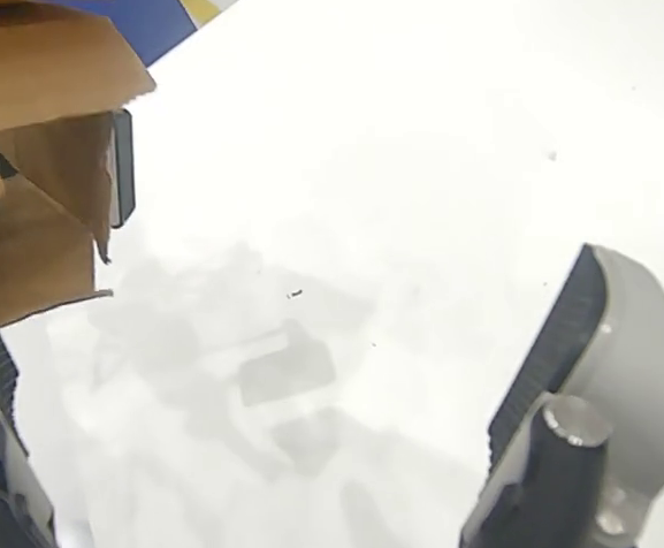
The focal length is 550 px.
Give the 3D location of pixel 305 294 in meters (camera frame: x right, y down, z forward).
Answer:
(-0.017, 0.014, 0.416)

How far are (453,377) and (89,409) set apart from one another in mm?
274

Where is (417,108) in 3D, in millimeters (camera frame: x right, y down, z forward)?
(76, -143, 490)

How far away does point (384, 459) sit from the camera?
33.2cm

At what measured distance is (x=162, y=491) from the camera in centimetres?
36.0

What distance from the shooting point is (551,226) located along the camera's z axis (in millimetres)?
385

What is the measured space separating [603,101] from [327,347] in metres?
0.27

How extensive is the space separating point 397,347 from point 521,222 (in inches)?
4.70

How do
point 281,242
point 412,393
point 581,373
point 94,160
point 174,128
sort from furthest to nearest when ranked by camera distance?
point 174,128 → point 281,242 → point 412,393 → point 94,160 → point 581,373

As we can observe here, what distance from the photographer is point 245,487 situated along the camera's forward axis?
346 mm

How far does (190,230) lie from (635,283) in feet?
1.45

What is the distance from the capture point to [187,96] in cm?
63.4

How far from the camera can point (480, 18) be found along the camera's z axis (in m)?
0.53

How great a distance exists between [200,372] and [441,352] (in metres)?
0.17

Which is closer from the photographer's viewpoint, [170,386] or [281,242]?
[170,386]

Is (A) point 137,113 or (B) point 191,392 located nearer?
(B) point 191,392

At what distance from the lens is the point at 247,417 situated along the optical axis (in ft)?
1.22

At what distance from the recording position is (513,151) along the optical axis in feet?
1.41

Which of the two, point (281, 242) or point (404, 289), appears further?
point (281, 242)

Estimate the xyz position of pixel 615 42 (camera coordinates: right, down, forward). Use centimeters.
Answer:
(22.2, -18.2, 45.9)

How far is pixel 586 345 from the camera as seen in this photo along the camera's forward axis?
0.09 m

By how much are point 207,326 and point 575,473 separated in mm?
373

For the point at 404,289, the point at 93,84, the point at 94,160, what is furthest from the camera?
the point at 404,289
